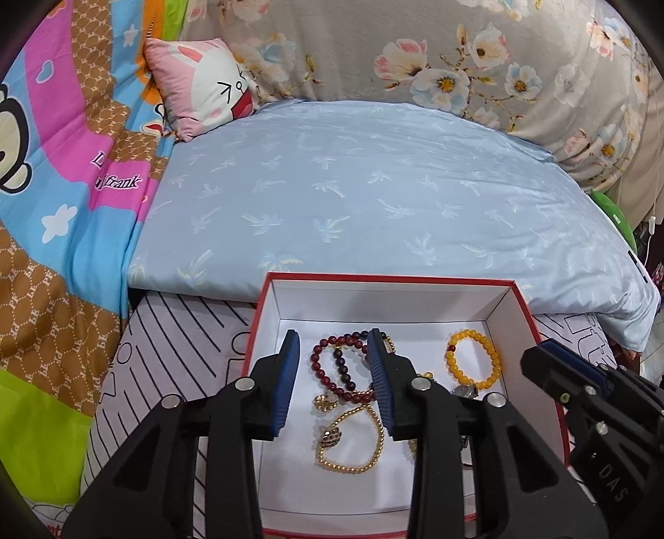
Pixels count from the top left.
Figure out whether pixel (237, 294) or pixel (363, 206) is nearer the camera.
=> From the camera's viewpoint, the closer of pixel (363, 206) and pixel (237, 294) is pixel (237, 294).
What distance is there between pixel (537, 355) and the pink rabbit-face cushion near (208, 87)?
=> Going straight from pixel (537, 355) to the pink rabbit-face cushion near (208, 87) covers 81.5 cm.
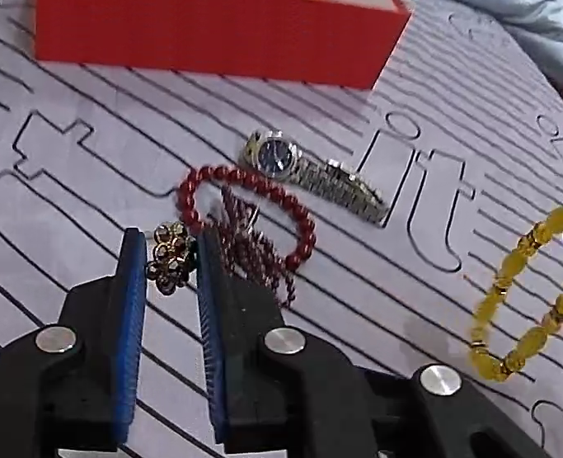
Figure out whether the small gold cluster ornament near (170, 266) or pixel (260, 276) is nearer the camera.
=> From the camera's viewpoint, the closer of pixel (260, 276) and the small gold cluster ornament near (170, 266) is the small gold cluster ornament near (170, 266).
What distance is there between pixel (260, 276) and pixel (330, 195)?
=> Going straight from pixel (260, 276) to pixel (330, 195) covers 7.8 cm.
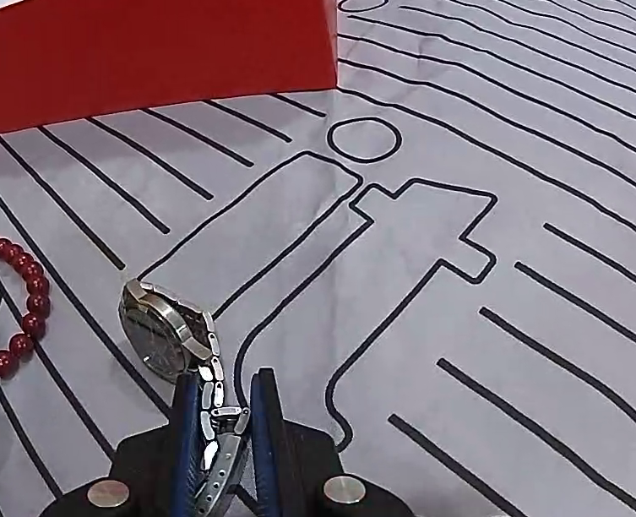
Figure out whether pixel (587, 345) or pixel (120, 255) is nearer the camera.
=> From the camera's viewpoint, the closer of pixel (120, 255) and pixel (587, 345) is pixel (587, 345).
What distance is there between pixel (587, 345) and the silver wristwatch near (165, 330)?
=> Going straight from pixel (587, 345) to the silver wristwatch near (165, 330) covers 10.9 cm.
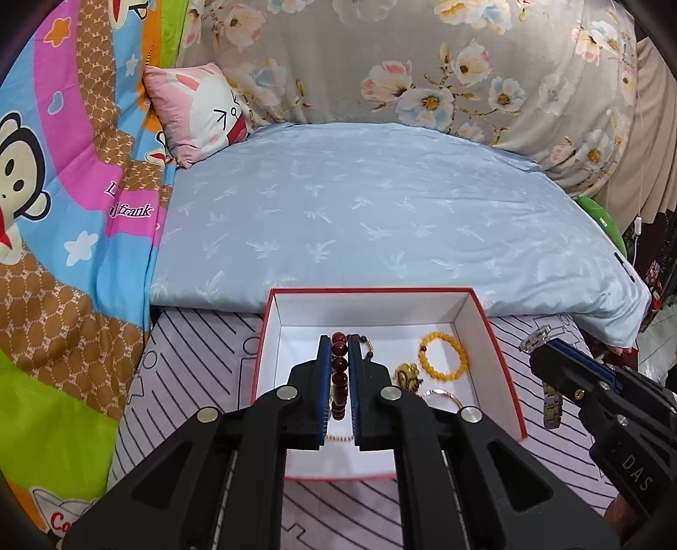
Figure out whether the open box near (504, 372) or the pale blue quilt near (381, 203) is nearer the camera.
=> From the camera's viewpoint, the closer of the pale blue quilt near (381, 203) and the open box near (504, 372) is the open box.
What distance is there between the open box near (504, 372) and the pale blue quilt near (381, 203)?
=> Going straight from the open box near (504, 372) to the pale blue quilt near (381, 203) covers 36.3 cm.
